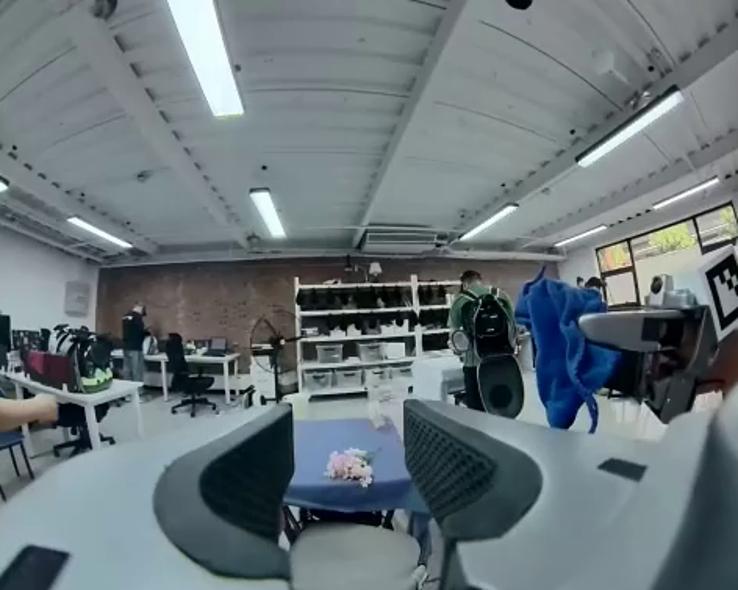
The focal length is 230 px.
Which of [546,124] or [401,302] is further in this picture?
[401,302]

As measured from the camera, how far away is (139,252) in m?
3.459

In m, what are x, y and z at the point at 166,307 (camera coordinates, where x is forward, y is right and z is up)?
(3.571, -3.805, -0.262)

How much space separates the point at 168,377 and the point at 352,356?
10.913 ft

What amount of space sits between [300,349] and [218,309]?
1784 millimetres

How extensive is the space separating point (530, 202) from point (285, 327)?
455.6 centimetres

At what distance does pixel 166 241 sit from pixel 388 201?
408.5 centimetres

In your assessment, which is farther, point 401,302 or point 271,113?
point 401,302

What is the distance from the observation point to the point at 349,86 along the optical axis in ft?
4.453

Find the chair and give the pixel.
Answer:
(354, 570)

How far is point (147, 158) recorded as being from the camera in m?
1.548

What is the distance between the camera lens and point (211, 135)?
1553 millimetres

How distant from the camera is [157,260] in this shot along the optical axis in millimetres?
3543

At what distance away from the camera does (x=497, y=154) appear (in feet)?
7.137

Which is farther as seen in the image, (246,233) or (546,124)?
(246,233)

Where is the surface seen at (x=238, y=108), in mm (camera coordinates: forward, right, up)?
(1012, -727, 1069)

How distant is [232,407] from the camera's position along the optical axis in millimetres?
2968

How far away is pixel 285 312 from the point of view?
4.015 meters
